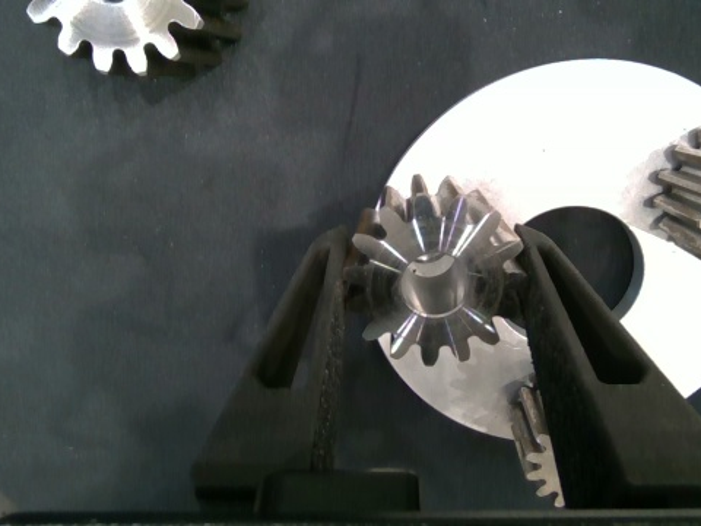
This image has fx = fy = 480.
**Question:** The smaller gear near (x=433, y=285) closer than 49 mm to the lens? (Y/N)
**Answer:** N

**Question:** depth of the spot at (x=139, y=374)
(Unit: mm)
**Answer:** approximately 199 mm

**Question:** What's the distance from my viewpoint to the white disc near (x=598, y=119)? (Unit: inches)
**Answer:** approximately 5.2 in

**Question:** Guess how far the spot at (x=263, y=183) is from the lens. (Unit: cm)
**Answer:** approximately 16.5 cm

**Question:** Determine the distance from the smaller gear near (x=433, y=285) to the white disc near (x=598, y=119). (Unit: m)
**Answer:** approximately 0.075 m

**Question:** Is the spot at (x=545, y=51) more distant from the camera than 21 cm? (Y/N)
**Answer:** N

